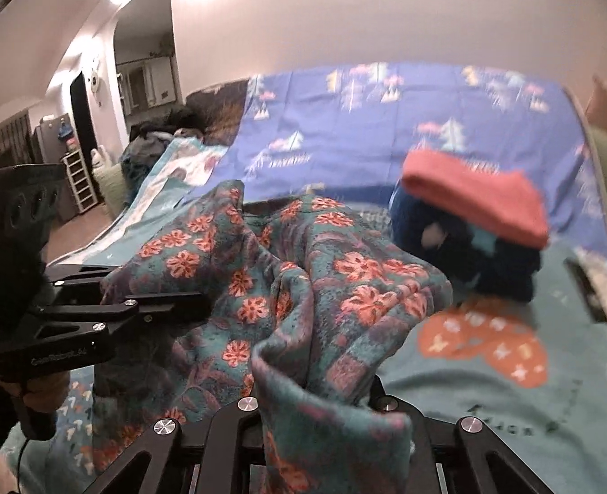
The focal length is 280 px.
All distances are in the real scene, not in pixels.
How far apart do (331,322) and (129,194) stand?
1.341m

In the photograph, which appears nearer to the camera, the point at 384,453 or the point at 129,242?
the point at 384,453

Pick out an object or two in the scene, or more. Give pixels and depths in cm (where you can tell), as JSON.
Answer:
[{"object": "teal blanket", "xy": [530, 453]}, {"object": "folded pink garment", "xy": [473, 198], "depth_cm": 24.8}]

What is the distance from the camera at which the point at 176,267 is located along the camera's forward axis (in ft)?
0.490

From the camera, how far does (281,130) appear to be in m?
1.103

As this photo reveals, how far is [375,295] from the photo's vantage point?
86 millimetres

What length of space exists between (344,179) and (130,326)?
699mm

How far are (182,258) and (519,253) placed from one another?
1.052 feet

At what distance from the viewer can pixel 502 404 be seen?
0.519 ft

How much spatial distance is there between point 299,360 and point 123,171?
4.521 ft

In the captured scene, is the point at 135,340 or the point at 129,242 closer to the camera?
the point at 135,340

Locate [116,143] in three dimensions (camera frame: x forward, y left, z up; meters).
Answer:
(2.316, 1.986, 1.158)

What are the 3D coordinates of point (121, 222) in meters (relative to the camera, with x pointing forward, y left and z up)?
(1.001, 0.776, 0.126)

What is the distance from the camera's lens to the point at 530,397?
15.5cm

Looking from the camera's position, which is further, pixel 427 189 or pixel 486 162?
pixel 486 162

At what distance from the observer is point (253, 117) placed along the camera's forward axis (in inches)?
47.19

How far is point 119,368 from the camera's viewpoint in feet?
0.406

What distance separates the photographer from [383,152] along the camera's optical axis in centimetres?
78.5
